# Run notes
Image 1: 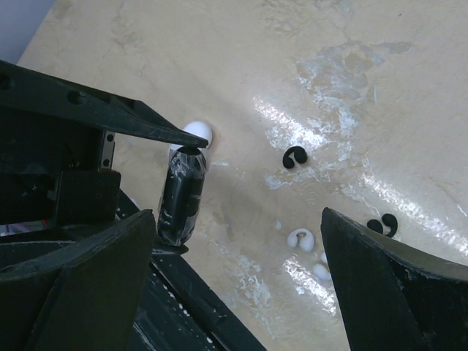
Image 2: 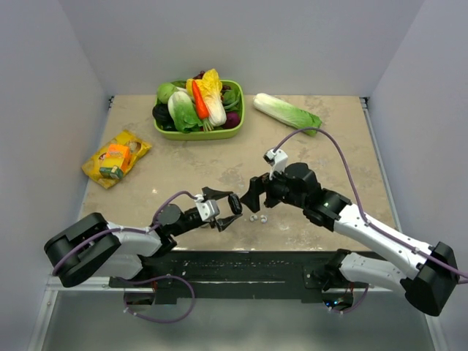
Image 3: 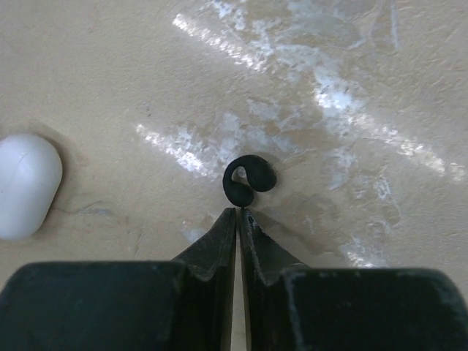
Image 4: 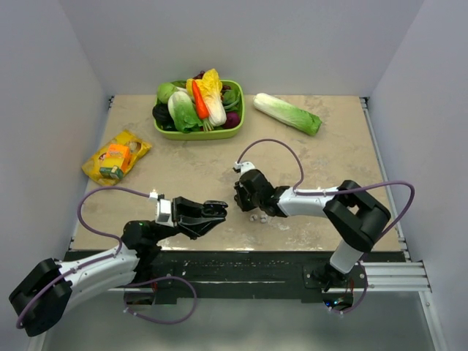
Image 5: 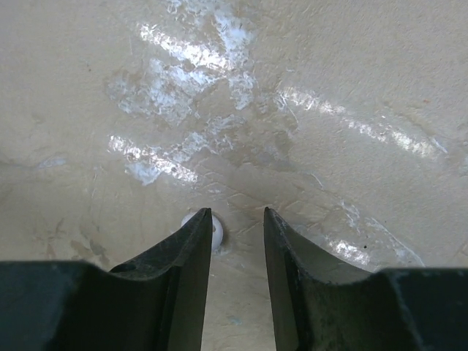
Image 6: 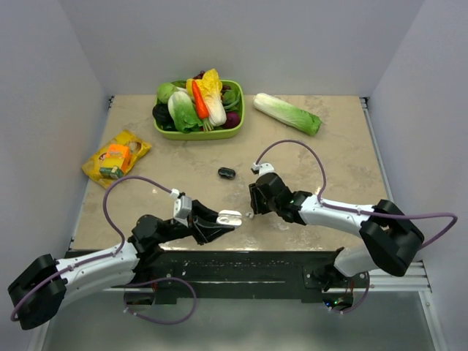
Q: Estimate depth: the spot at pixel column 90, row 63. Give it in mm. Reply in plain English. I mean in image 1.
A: The spot at pixel column 90, row 63 sits about 465 mm away.
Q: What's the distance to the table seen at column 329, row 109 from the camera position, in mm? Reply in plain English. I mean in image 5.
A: Looks like 164 mm.
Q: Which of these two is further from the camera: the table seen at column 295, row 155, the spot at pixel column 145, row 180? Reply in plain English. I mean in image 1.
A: The spot at pixel column 145, row 180 is farther.
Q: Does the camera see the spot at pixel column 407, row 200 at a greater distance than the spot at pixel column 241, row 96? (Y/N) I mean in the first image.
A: N
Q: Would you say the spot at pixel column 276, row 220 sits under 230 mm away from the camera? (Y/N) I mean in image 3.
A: Y
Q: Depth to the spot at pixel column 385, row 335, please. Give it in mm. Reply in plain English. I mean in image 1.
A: 83 mm from the camera.
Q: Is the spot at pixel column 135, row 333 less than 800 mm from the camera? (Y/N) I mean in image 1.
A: Y
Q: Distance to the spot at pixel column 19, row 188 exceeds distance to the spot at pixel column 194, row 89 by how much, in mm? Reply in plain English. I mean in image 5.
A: Depth difference is 33 mm.
